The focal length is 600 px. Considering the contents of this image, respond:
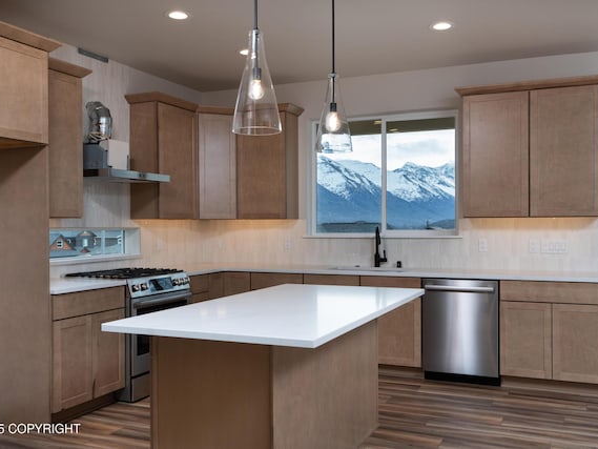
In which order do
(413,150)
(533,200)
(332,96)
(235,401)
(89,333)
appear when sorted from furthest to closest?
(413,150)
(533,200)
(89,333)
(332,96)
(235,401)

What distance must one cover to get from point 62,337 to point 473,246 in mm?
3273

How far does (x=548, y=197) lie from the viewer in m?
4.52

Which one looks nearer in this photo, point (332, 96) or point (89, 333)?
point (332, 96)

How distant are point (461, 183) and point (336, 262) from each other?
1.32 meters

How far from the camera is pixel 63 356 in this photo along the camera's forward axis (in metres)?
3.64

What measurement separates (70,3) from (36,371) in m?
2.21

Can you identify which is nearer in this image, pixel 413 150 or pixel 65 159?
pixel 65 159

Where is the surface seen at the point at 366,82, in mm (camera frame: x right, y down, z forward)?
(608, -1281, 5457)

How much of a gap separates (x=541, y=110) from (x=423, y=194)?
126 centimetres

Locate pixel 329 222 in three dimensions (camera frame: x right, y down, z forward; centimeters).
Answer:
(29, -2, 572)

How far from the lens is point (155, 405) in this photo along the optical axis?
2621mm

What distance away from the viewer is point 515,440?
3405 mm

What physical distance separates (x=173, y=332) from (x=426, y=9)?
2646 mm

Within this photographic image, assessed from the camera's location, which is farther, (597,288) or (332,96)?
(597,288)

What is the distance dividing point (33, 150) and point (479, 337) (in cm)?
331

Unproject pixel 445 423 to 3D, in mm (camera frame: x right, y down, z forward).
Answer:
(896, 1218, 3704)

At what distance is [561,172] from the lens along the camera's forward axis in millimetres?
4484

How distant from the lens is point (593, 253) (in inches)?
186

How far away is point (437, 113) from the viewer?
5290 millimetres

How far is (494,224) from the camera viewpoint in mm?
5014

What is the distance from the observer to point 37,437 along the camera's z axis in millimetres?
3541

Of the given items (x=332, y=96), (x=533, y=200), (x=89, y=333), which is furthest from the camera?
(x=533, y=200)
